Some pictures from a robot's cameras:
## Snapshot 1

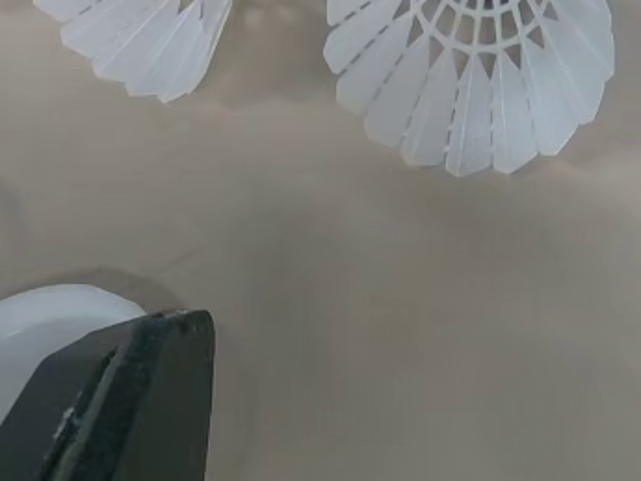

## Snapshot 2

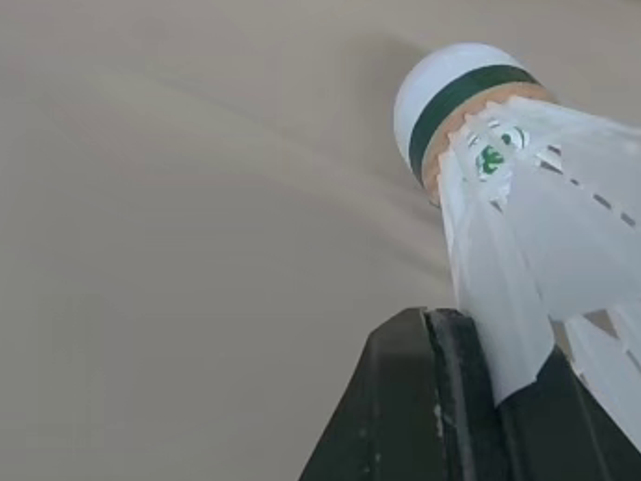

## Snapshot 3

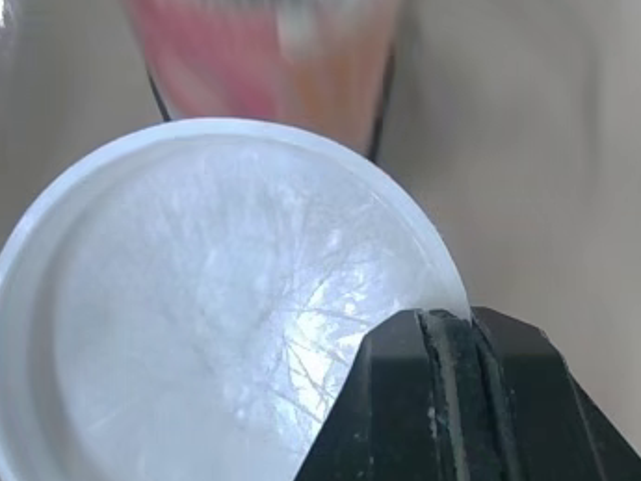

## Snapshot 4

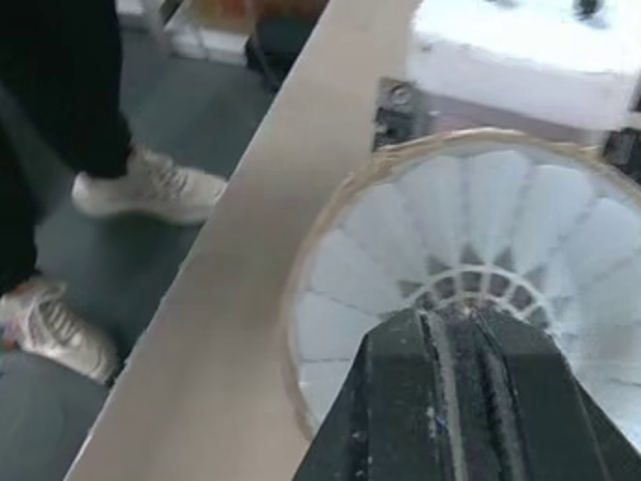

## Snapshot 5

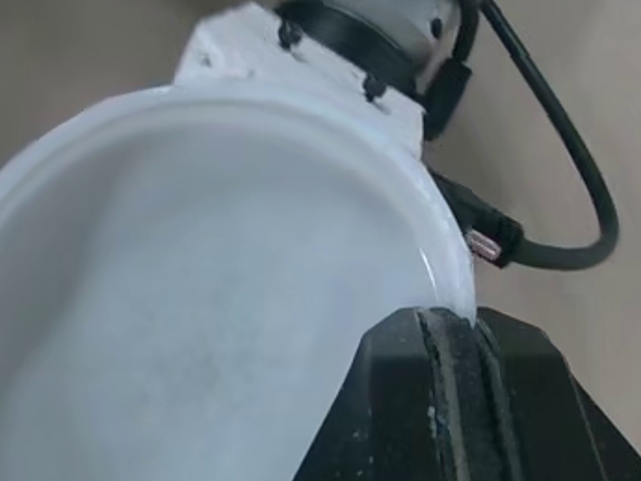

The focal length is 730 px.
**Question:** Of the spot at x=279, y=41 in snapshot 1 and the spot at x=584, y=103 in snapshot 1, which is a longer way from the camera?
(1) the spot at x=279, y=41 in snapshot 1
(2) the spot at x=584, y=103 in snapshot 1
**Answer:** (1) the spot at x=279, y=41 in snapshot 1

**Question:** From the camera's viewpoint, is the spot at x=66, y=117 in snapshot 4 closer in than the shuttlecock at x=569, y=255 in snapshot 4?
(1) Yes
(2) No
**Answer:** (2) No

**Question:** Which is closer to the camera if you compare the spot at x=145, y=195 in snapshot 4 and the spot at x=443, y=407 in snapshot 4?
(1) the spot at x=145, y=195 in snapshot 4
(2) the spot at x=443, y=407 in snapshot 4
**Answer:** (2) the spot at x=443, y=407 in snapshot 4

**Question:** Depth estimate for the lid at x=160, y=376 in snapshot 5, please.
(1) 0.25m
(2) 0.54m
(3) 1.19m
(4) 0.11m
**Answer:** (4) 0.11m

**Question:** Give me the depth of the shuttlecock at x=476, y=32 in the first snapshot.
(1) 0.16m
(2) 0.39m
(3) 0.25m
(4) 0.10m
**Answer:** (1) 0.16m

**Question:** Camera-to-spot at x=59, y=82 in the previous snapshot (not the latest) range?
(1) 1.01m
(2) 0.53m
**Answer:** (1) 1.01m

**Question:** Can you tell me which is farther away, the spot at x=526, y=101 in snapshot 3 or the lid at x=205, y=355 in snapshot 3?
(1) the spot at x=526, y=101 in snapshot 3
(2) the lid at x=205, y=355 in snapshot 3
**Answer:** (1) the spot at x=526, y=101 in snapshot 3

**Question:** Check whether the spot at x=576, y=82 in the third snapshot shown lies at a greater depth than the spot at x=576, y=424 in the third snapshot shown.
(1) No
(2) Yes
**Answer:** (2) Yes

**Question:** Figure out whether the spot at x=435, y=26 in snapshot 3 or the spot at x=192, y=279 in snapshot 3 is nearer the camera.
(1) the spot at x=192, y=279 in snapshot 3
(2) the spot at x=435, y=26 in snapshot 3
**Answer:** (1) the spot at x=192, y=279 in snapshot 3

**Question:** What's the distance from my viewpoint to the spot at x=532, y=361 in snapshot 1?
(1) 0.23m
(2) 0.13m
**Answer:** (2) 0.13m

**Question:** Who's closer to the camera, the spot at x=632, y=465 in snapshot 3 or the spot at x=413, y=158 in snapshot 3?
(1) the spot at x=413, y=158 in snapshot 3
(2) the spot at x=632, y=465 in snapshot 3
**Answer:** (2) the spot at x=632, y=465 in snapshot 3

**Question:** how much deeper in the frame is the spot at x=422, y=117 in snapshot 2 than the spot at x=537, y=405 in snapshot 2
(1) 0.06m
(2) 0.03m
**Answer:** (1) 0.06m

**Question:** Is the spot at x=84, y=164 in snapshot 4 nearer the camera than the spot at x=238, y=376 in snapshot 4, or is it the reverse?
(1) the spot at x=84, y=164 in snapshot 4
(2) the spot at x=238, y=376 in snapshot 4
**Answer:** (2) the spot at x=238, y=376 in snapshot 4

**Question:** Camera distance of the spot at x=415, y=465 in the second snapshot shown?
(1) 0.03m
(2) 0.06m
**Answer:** (2) 0.06m

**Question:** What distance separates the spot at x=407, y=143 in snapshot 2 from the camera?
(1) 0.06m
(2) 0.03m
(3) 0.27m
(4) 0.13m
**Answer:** (4) 0.13m

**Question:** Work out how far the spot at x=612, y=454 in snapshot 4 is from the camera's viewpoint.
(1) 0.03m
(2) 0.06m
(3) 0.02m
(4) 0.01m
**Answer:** (2) 0.06m

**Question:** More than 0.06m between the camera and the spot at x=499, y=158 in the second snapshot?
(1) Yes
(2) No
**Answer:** (1) Yes

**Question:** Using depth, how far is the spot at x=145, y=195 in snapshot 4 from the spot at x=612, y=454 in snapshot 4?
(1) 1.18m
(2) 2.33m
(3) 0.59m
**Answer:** (1) 1.18m

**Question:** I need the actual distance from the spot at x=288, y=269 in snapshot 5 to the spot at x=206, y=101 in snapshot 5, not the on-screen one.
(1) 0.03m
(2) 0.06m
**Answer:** (1) 0.03m

